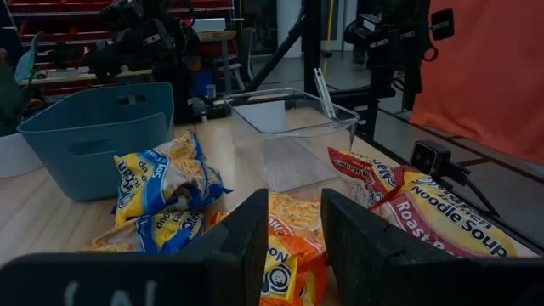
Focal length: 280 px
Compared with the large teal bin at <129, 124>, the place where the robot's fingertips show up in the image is lower.
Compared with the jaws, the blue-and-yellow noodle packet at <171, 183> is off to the left.
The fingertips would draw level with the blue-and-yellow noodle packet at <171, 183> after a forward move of 6in.
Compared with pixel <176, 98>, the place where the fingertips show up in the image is lower.
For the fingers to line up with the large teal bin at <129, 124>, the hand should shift 8in to the left.
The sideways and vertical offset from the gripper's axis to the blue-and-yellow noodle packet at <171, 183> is 5in to the left and 3in down.
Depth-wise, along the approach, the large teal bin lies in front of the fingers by 10in.
